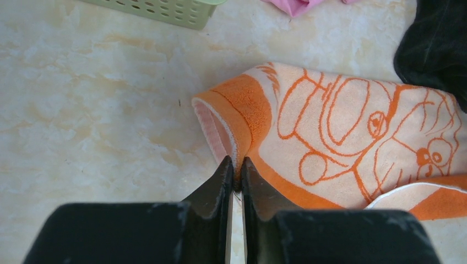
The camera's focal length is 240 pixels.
Query: How far in front of the end effector tip, along its axis, is the towel at 352,141? [centimeters]
Result: 12.5 centimetres
Query: gripper axis vs the pale green basket at 185,13: inside 3.1 centimetres?
Result: no
Query: If the hand keeps moving straight where it points, how far until the fingertips are level with the pale green basket at 185,13? [centimeters]
Result: 16.8 centimetres
Query: Side offset from my fingertips to the towel at 352,141? [centimeters]
Result: 16.3 centimetres right
